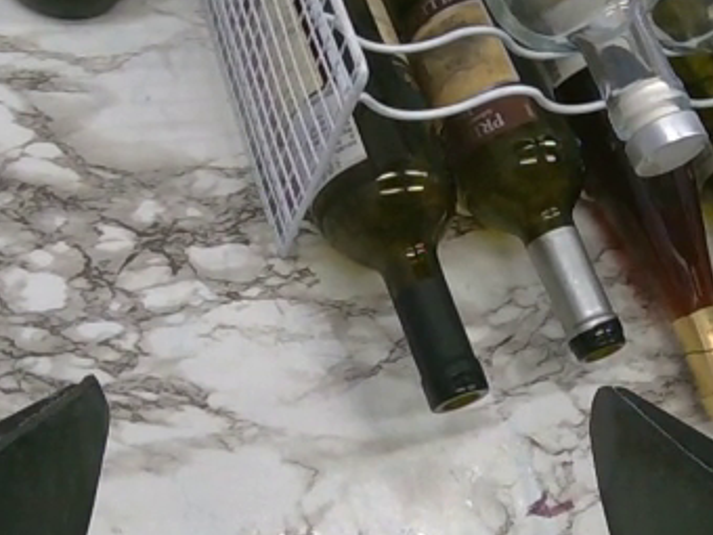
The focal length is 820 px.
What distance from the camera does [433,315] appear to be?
0.382 meters

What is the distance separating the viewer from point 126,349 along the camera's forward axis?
1.284ft

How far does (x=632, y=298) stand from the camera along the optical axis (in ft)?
1.646

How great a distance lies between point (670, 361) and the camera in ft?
1.594

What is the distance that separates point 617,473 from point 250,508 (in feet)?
0.879

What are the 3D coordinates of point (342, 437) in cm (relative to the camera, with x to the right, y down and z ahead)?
(-0.7, 8.4, 40.2)

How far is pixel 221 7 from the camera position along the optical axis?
473mm

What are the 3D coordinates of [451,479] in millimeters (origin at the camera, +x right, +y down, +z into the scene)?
(48, 107, 408)

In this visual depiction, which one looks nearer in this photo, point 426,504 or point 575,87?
point 426,504

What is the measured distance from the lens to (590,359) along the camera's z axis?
42.4 cm

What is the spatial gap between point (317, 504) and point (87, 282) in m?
0.154

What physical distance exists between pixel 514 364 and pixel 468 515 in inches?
3.63

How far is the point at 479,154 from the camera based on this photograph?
44.1 cm

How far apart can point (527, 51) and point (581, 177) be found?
75mm

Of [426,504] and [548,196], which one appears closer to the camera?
[426,504]

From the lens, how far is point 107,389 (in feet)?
1.246

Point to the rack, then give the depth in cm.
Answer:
(275, 63), 40.6 cm

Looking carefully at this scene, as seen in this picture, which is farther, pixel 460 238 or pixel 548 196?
pixel 460 238
